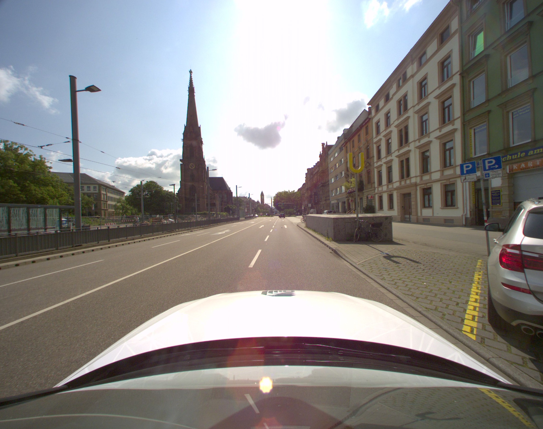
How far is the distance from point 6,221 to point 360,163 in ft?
85.4

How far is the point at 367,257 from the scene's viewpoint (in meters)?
6.75

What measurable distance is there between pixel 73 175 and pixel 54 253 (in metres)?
4.04

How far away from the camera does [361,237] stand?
1042 centimetres

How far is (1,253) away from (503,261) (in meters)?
14.0

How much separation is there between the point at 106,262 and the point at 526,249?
33.3ft

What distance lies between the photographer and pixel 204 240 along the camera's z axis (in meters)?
12.7

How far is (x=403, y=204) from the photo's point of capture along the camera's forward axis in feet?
75.4

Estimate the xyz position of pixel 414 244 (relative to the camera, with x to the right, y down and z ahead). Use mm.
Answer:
(6442, 1416, 9407)

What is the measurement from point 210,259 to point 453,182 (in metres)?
19.4

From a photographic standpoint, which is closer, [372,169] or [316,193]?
[372,169]

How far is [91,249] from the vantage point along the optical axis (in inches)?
419

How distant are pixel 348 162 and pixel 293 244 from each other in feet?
16.5

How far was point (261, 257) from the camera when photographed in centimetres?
718

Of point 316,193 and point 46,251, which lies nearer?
point 46,251

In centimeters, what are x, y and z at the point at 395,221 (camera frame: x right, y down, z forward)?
(1357, 93, 2292)

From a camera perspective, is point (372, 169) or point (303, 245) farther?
point (372, 169)

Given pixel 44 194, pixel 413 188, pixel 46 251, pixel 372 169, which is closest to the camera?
pixel 46 251

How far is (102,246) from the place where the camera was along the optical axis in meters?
11.5

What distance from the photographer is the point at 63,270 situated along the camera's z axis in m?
6.39

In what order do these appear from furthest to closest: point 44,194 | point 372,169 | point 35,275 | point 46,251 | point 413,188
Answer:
1. point 44,194
2. point 372,169
3. point 413,188
4. point 46,251
5. point 35,275

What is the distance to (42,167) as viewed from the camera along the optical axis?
2015 inches

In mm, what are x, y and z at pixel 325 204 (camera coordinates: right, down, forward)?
(15049, -2491, 60715)
